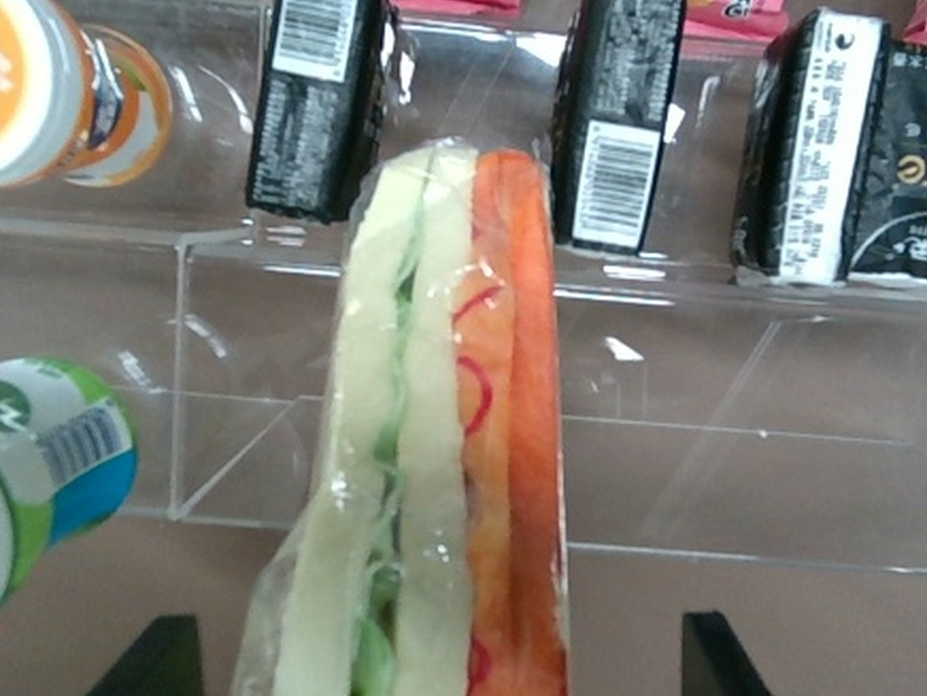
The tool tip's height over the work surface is nine inches.
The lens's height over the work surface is fifteen inches.
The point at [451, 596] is nine inches above the work surface.
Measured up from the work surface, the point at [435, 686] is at ten inches.
